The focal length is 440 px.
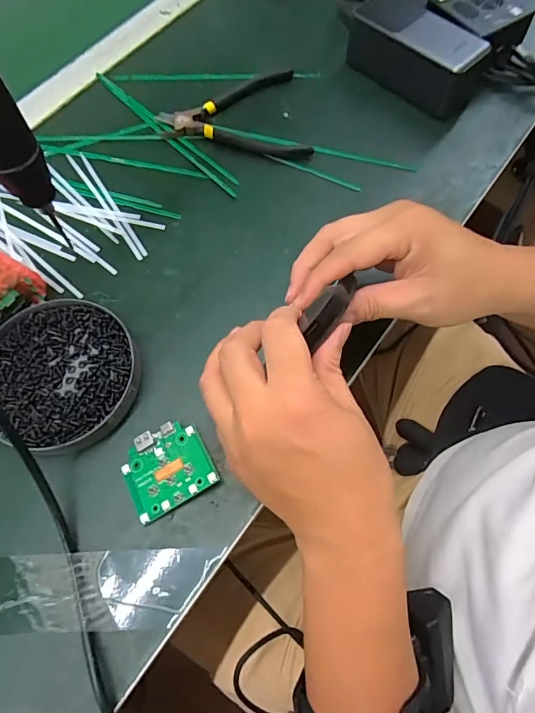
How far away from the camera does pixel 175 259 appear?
376mm

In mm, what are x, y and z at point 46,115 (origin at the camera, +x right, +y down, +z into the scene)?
(-224, -245, 449)

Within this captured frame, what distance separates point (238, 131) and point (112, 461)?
323mm

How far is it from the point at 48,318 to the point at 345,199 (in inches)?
10.58

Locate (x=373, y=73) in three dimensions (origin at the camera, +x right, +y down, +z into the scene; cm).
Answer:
(10.8, -28.9, 45.2)

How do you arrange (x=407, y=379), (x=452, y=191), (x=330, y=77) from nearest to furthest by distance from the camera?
(x=452, y=191) → (x=330, y=77) → (x=407, y=379)

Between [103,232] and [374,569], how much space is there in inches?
13.19

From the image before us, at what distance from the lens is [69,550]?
11.14 inches

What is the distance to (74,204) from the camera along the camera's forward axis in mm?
399

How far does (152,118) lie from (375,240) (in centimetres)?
30.0

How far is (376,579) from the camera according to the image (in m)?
0.232

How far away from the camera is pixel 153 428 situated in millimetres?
319

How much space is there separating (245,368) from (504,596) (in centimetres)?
22.0

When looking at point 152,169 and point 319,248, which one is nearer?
point 319,248

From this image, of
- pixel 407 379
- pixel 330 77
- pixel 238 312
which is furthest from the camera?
pixel 407 379

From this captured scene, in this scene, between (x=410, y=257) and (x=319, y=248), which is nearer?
(x=410, y=257)

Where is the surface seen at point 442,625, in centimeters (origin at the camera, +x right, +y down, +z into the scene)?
(10.9, 16.7, 27.5)

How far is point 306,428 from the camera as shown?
0.220 metres

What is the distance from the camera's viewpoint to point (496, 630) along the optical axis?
0.905 ft

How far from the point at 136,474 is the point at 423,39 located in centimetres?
44.8

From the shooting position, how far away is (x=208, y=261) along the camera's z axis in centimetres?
37.3

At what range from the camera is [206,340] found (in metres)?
0.352

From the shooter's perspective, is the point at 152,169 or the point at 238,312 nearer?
the point at 238,312
